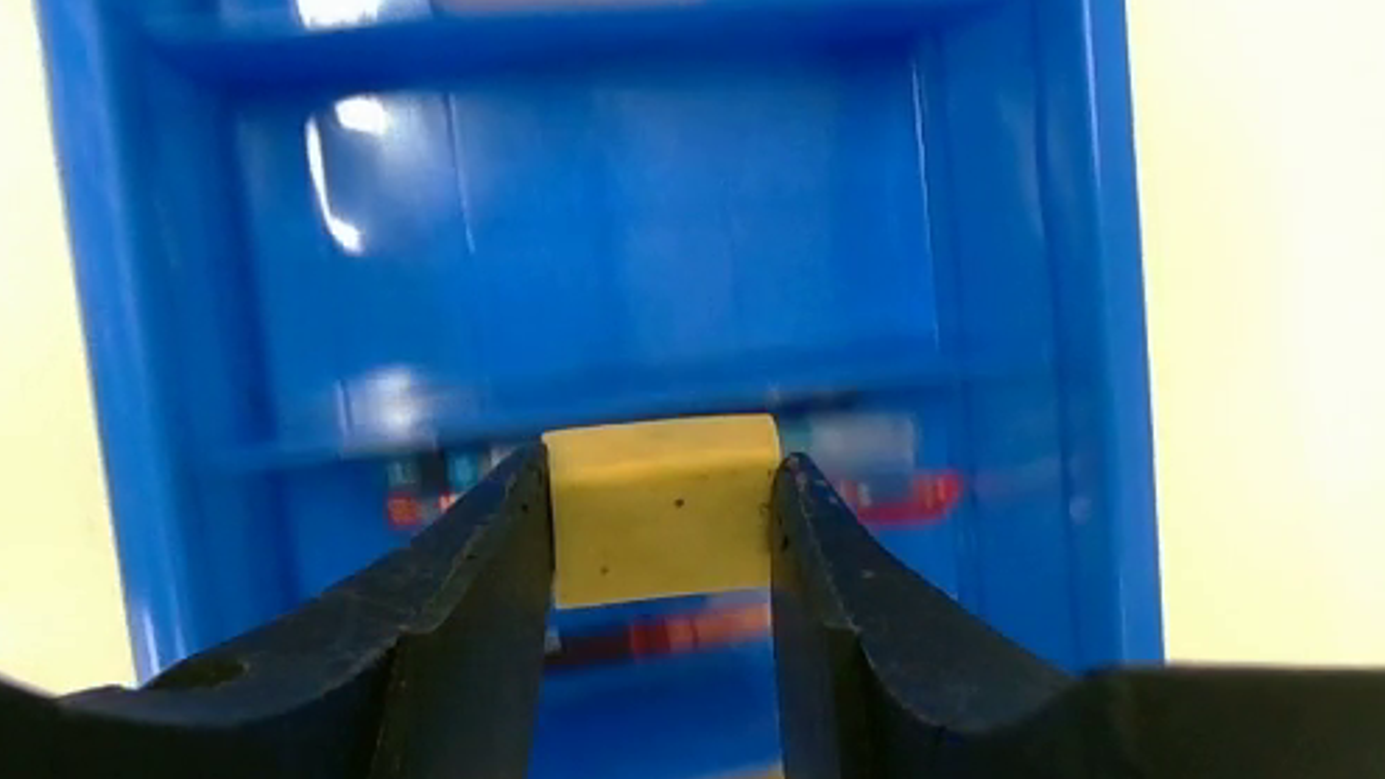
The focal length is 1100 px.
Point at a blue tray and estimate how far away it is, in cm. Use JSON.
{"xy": [830, 180], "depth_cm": 29.0}
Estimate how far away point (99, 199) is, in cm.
18.0
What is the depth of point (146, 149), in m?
0.192
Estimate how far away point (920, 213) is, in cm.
29.7
